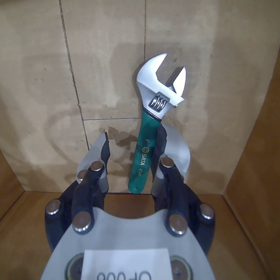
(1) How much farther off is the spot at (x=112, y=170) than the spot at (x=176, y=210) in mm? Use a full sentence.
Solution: The front-to-back separation from the spot at (x=176, y=210) back to the spot at (x=112, y=170) is 94 millimeters.
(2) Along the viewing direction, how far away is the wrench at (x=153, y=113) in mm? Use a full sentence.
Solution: From the lens, the wrench at (x=153, y=113) is about 116 millimeters away.
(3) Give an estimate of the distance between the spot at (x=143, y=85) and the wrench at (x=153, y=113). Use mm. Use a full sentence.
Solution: From the spot at (x=143, y=85) to the wrench at (x=153, y=113) it is 27 millimeters.
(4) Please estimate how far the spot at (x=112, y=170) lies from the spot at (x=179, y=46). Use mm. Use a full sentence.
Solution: A straight line from the spot at (x=112, y=170) to the spot at (x=179, y=46) would be 144 millimeters long.
